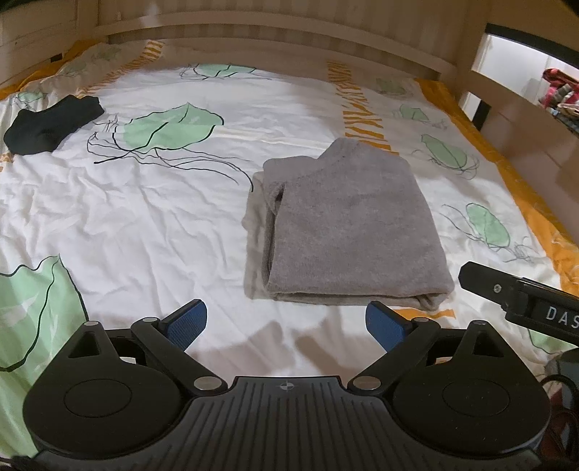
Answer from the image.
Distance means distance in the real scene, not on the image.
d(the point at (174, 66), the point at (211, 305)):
100.2 centimetres
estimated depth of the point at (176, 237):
29.4 centimetres
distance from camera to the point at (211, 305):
24.0 centimetres
